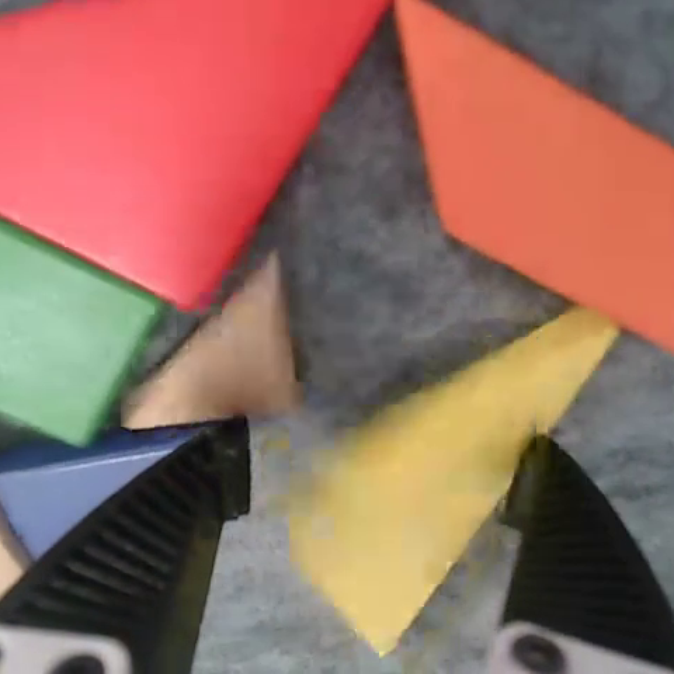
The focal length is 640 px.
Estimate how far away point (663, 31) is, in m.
0.089
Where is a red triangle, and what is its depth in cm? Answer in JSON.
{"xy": [136, 127], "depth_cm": 9.8}
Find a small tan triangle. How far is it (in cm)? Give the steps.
Pixel: (235, 358)
Opposite edges: (194, 333), (274, 414)
Span in the image = sqrt((274 - 194)^2 + (414 - 333)^2) = 114 px
Physical span: about 2.3 cm
Depth = focal length * physical span / span in the image = 640 * 2.3 / 114 = 12.9 cm
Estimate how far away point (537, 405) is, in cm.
11.3
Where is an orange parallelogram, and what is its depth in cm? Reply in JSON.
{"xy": [556, 174], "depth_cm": 9.6}
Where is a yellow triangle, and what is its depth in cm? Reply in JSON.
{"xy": [416, 485], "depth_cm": 11.9}
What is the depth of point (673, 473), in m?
0.127
